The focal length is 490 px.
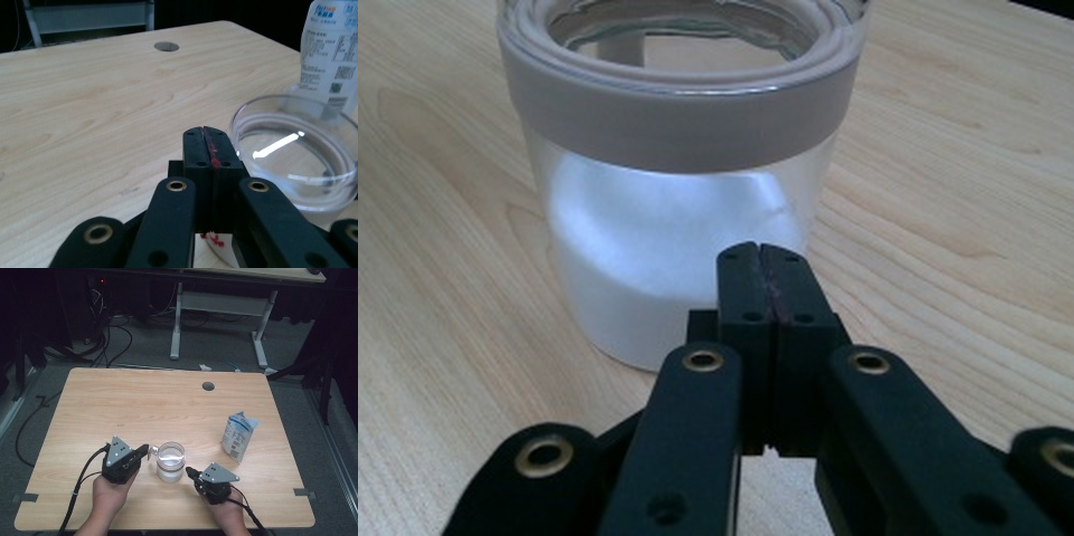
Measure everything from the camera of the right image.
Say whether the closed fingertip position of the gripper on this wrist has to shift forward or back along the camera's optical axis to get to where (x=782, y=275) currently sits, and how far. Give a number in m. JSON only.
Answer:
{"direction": "back", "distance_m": 0.020}

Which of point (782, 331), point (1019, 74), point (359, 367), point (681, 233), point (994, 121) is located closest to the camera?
point (782, 331)

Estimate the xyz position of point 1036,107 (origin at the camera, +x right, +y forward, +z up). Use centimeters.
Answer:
(18.9, 28.4, 9.4)

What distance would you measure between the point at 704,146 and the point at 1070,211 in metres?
0.208

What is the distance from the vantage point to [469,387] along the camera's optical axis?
0.141 m

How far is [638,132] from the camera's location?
86 millimetres

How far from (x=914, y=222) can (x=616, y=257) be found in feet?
0.454

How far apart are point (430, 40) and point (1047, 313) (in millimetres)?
356

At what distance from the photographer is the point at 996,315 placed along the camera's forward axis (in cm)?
17.2

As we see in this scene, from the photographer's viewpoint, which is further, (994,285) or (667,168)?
(994,285)

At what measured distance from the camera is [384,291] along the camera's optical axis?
0.535 ft

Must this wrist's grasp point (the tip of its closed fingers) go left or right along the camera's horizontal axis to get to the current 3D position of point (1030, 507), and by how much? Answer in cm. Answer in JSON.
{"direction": "right", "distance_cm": 2.2}

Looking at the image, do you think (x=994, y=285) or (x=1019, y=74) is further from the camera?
(x=1019, y=74)

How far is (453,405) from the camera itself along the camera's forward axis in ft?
0.449

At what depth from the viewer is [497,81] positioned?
0.267 m

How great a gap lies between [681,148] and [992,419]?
0.409ft

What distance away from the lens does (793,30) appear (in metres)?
0.121

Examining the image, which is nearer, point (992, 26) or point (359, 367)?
point (359, 367)

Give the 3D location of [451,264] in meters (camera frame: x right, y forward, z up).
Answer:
(-0.094, 0.173, 0.001)

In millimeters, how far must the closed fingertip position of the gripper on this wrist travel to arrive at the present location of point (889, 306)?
79

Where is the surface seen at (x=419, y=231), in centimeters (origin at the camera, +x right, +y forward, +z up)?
(-11.2, 18.4, 1.4)

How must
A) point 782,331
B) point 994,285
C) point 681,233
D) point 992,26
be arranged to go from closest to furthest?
point 782,331 < point 681,233 < point 994,285 < point 992,26

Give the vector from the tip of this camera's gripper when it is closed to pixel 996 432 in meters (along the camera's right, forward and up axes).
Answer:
(0.073, 0.029, -0.042)

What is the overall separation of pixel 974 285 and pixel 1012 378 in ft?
0.131

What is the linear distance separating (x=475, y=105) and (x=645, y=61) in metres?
0.145

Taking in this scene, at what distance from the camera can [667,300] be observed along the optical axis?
123mm

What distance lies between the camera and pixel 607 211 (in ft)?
0.378
